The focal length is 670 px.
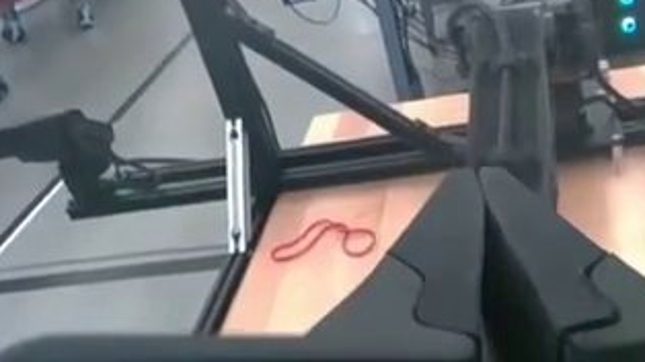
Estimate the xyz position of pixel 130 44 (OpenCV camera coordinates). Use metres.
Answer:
(-1.199, -0.872, 4.281)

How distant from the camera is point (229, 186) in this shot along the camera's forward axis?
782 mm

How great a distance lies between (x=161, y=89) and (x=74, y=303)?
158.5cm

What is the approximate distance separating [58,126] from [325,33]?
2642 mm

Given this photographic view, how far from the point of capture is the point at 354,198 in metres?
0.780

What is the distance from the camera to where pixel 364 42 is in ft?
10.311

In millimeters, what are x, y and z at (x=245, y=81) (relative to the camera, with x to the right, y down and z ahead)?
(-85, -114, 759)

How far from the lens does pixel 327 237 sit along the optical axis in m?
0.730

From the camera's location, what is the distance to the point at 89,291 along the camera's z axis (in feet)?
7.547

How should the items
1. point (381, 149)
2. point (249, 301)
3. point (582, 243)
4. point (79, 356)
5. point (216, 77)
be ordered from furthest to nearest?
point (381, 149)
point (216, 77)
point (249, 301)
point (582, 243)
point (79, 356)

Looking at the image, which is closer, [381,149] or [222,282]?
[222,282]

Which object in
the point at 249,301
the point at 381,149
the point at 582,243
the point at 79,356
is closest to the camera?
the point at 79,356

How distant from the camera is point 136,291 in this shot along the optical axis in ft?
7.308

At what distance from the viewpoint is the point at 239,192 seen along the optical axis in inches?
30.48

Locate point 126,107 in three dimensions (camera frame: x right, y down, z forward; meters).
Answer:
(-0.982, -0.380, 3.482)

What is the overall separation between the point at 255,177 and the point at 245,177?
0.031 meters

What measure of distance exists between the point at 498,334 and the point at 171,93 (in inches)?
139.14

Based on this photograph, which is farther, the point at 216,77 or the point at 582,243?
the point at 216,77

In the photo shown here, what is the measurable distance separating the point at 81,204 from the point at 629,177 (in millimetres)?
677

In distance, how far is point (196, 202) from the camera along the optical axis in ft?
2.859

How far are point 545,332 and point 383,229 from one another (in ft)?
2.139

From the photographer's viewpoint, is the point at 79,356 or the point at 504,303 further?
the point at 504,303

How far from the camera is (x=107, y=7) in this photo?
16.880ft
